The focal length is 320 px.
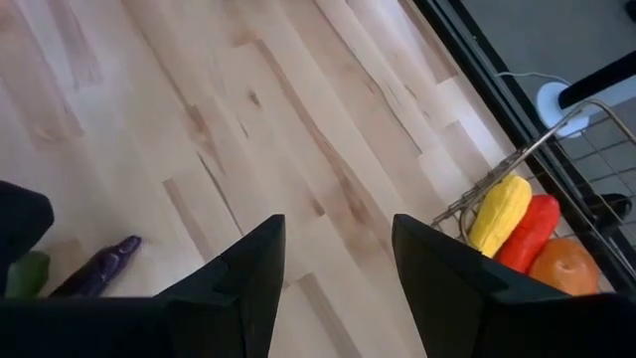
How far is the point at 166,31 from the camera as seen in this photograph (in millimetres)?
371

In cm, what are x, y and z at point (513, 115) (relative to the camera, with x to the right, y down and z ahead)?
(25.6, -8.1, 42.0)

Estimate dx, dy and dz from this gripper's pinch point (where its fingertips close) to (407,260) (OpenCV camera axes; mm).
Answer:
(16, 5, -15)

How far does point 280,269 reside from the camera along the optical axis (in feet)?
0.31

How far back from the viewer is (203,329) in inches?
1.78

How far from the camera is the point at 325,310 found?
325 millimetres

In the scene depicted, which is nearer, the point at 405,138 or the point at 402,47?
the point at 405,138

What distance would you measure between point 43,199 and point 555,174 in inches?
20.35

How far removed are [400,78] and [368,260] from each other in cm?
23.5

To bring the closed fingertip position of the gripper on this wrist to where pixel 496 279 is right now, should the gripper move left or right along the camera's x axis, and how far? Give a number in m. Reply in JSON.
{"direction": "right", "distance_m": 0.025}

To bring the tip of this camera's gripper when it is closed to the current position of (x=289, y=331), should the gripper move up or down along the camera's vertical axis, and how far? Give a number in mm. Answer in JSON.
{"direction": "down", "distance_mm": 131}

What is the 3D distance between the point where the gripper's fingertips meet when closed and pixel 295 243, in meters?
0.24

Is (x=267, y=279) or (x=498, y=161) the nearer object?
(x=267, y=279)

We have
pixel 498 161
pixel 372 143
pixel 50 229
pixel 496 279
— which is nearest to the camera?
pixel 496 279

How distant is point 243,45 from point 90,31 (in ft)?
0.54

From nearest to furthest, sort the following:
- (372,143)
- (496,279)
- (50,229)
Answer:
(496,279) → (50,229) → (372,143)

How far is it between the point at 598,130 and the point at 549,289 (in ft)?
6.84

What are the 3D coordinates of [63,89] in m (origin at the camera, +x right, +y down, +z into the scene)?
(-0.261, -0.090, 0.330)

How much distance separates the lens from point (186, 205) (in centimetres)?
32.5

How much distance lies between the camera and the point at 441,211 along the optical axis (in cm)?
38.1

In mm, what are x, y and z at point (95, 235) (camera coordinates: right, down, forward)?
(-207, 54, 301)

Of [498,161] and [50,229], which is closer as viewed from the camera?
[50,229]

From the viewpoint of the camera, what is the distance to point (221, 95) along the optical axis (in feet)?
1.19

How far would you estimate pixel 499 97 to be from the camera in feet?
1.39

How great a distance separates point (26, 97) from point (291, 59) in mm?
277

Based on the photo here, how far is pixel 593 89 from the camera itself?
1.38 meters

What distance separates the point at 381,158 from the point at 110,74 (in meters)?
0.31
